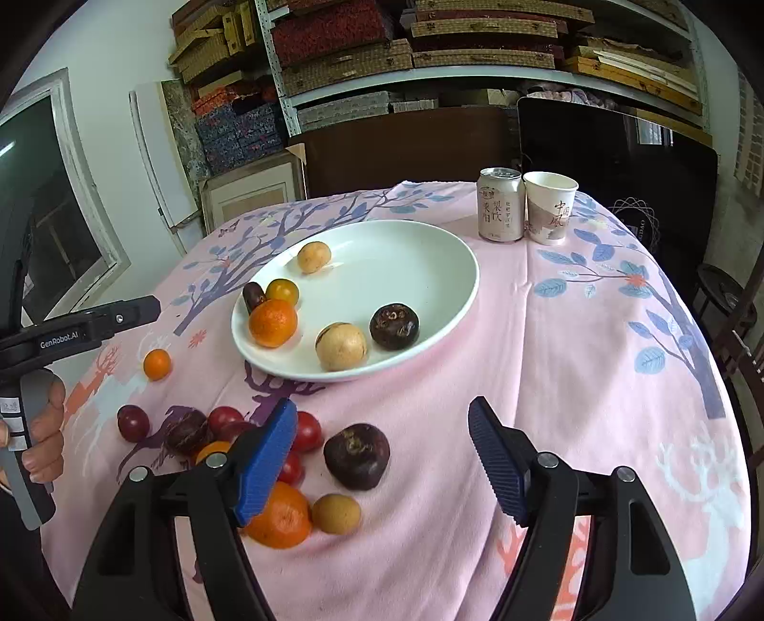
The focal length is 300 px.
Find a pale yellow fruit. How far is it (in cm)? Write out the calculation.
Location: (314, 255)
Edges: (299, 266), (327, 246)
Apparent size = √((327 - 299)² + (266 - 246)²) = 34 px
Physical size ≈ 4.1 cm
Distance from the camera = focal length · physical size / apparent size = 300 · 4.1 / 34 = 36.2 cm
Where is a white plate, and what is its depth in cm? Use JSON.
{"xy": [420, 266], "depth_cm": 33.0}
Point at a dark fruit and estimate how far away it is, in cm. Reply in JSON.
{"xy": [356, 455], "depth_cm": 17.0}
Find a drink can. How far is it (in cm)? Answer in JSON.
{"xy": [500, 186], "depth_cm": 30.6}
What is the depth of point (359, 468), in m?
0.164
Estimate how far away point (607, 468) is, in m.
0.135
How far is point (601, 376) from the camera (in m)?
0.181
